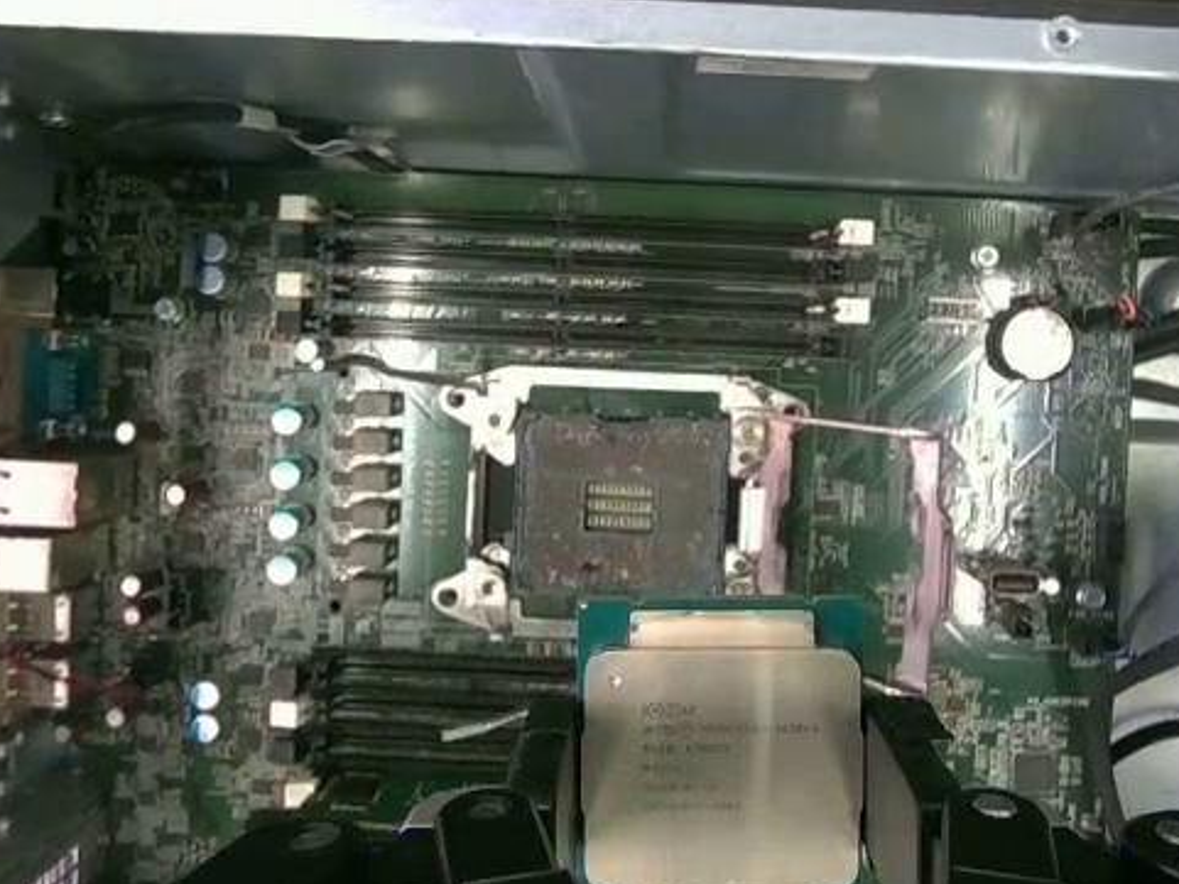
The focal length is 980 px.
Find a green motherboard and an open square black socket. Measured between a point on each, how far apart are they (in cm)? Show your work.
Green motherboard: pixel (180, 500), depth ≈ 26.4 cm
Open square black socket: pixel (621, 510), depth ≈ 27.2 cm
Difference across the image ≈ 12.1 cm
Depth difference = 27.2 − 26.4 = 0.8 cm
Distance = √(difference across the image² + depth difference²) = √(12.1² + 0.8²) = 12.1 cm
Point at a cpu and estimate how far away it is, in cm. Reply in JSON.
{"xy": [721, 777], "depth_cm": 15.0}
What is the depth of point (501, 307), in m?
0.27
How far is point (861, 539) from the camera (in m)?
0.28
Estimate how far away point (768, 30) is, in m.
0.12
